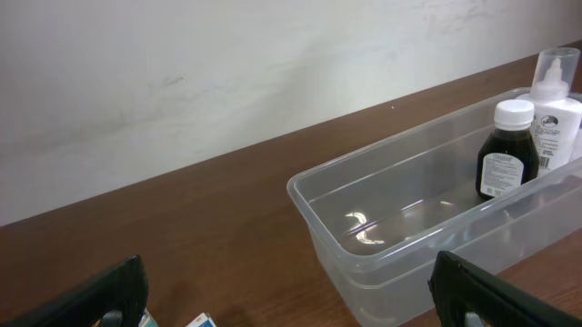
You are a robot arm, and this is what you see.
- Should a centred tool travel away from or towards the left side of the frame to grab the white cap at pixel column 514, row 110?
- away from
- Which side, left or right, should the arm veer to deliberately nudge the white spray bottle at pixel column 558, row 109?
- right
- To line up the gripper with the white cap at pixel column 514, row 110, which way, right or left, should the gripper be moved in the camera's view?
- right
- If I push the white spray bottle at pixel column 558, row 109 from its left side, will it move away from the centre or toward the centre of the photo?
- away from the centre
